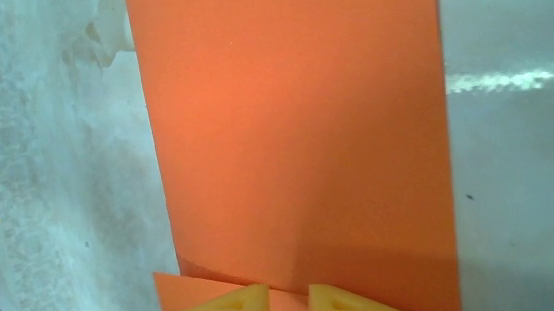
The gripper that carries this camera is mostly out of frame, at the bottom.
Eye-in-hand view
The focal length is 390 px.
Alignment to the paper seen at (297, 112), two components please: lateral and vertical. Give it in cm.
right: 0.2 cm, up: 4.2 cm
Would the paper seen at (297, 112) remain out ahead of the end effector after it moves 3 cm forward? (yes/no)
no
